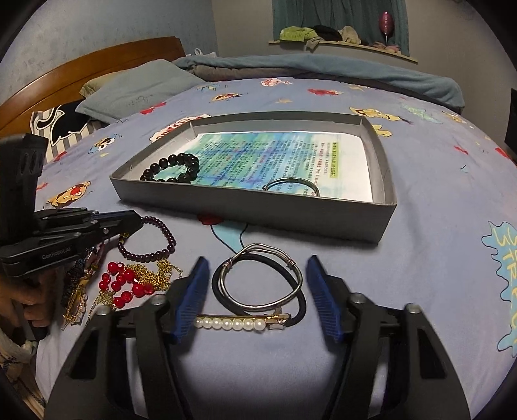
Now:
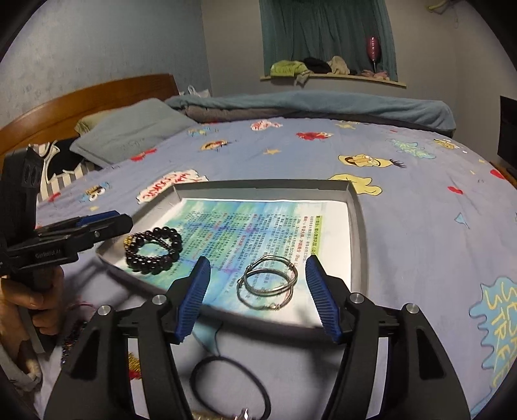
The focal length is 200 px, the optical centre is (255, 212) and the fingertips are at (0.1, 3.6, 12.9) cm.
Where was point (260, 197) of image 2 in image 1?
[278, 128]
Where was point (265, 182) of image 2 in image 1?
[282, 113]
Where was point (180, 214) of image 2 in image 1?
[197, 145]
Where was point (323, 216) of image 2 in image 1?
[339, 143]
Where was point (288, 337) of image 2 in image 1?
[318, 231]
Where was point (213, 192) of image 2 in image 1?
[230, 125]
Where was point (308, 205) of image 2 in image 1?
[324, 135]
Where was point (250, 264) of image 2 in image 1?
[272, 177]
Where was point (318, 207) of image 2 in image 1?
[334, 136]
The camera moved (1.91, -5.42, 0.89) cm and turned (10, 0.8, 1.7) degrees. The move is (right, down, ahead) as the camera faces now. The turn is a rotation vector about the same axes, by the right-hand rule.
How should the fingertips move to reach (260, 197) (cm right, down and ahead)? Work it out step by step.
Match in image 1: (278, 128)
Lens distortion: too large to triangulate
Depth ~ 28.8 cm
Right of the camera = (x - centre x) * depth / focal length = (260 - 255) * 28.8 / 200 = 0.7 cm
Down from the camera = (y - centre y) * depth / focal length = (197 - 212) * 28.8 / 200 = -2.2 cm
From the fingertips = (right, down, depth) - fingertips = (0.7, -2.2, 28.8) - (0.1, 3.6, 12.9) = (0.6, -5.8, 15.9) cm
Between the fingers? no
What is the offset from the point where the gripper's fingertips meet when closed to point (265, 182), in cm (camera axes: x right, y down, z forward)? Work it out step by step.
Match in image 1: (282, 113)
Lens distortion: too large to triangulate
Depth ~ 27.7 cm
Right of the camera = (x - centre x) * depth / focal length = (265 - 255) * 27.7 / 200 = 1.4 cm
Down from the camera = (y - centre y) * depth / focal length = (182 - 212) * 27.7 / 200 = -4.2 cm
From the fingertips = (right, down, depth) - fingertips = (1.4, -4.2, 27.7) - (0.1, 3.6, 12.9) = (1.3, -7.8, 14.8) cm
Between the fingers? no
